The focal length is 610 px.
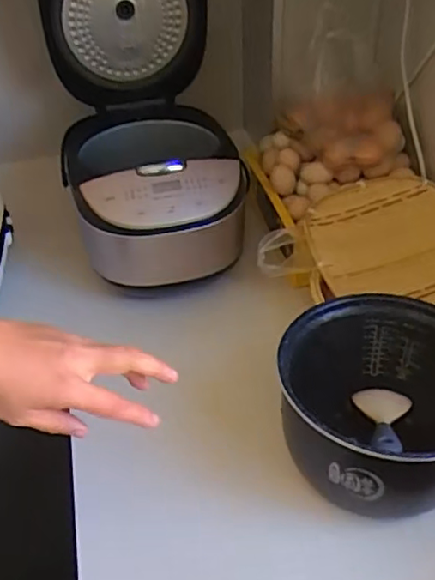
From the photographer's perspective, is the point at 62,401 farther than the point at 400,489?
No

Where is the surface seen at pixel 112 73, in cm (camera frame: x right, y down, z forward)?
(-17.6, -36.4, 101.9)

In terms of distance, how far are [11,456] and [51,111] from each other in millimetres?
626

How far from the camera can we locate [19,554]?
3.458ft

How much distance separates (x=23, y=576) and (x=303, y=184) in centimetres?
83.3

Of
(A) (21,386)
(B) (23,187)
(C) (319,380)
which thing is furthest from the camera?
(B) (23,187)

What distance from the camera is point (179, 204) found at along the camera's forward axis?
32.69 inches

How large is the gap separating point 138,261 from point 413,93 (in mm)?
525

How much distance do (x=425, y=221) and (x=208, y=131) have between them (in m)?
0.388

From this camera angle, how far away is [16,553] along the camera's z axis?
105.2 cm

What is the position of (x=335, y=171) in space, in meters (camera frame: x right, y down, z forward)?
(0.185, -0.187, 0.967)

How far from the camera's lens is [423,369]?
2.451 feet

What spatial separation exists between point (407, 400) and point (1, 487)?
0.699 m

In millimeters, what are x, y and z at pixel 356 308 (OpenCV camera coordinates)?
(165, 22, 729)

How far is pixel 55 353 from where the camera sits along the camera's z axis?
0.433 meters

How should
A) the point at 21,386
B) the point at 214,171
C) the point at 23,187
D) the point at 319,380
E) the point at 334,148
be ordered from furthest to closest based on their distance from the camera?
the point at 23,187 → the point at 334,148 → the point at 214,171 → the point at 319,380 → the point at 21,386

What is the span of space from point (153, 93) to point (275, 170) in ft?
0.837

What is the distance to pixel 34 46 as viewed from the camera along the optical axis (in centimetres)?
106.4

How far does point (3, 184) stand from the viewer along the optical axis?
1.235 m

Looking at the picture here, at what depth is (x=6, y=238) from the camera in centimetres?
96.8

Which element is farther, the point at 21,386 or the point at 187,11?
the point at 187,11

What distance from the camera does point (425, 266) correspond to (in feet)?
2.789

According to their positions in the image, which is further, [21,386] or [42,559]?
[42,559]
